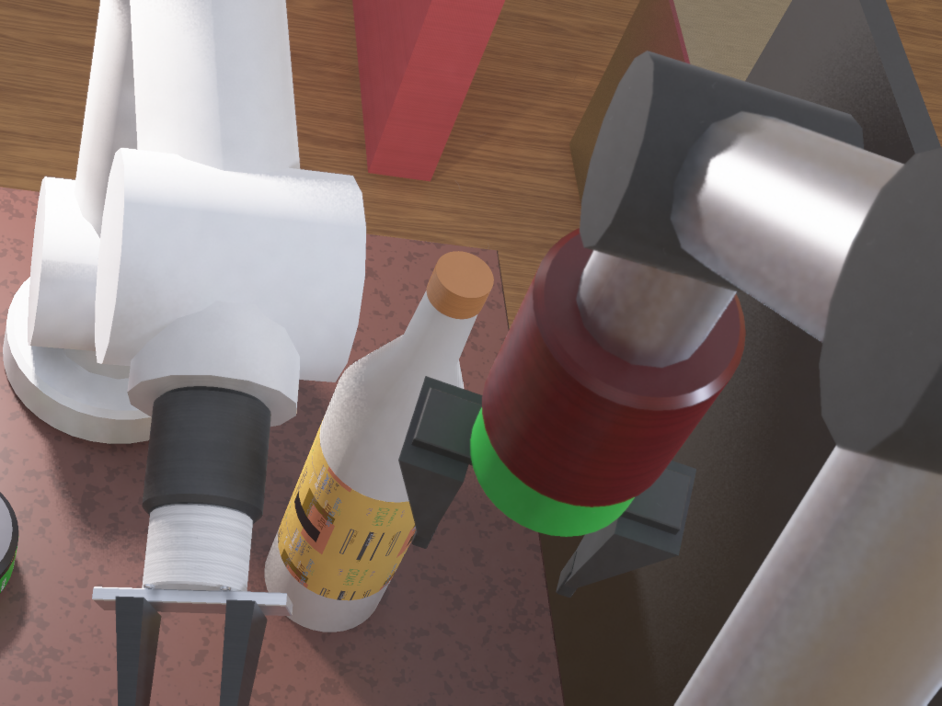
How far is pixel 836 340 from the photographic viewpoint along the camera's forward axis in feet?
1.064

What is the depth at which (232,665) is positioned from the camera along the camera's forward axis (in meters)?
0.725

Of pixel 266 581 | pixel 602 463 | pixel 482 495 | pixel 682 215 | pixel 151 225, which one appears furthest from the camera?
pixel 482 495

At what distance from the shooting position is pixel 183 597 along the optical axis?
742 millimetres

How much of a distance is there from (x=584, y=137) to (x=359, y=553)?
4.956 ft

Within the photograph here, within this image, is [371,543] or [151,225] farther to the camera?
[371,543]

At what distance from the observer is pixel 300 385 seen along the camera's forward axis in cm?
113.4

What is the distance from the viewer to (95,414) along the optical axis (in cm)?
103.2

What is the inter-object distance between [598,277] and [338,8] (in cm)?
204.0

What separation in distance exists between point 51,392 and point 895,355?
808mm

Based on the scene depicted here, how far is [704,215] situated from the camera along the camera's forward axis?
42.6 cm

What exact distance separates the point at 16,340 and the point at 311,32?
1460 millimetres

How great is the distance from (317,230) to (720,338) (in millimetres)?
287

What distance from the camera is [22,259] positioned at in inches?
44.42

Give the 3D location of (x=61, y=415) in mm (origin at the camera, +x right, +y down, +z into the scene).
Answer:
(-256, 39, 1039)

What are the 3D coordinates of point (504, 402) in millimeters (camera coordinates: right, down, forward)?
(11, 17, 568)

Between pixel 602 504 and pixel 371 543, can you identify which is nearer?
pixel 602 504

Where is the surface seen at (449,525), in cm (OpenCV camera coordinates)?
(-1.4, 11.4, 110.1)

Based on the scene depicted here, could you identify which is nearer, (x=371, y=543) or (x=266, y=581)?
(x=371, y=543)

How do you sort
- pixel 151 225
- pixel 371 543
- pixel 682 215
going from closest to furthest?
1. pixel 682 215
2. pixel 151 225
3. pixel 371 543

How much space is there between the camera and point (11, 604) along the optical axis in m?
0.973

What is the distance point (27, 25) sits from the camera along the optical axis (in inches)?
89.07

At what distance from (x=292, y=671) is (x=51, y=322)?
25.3 cm
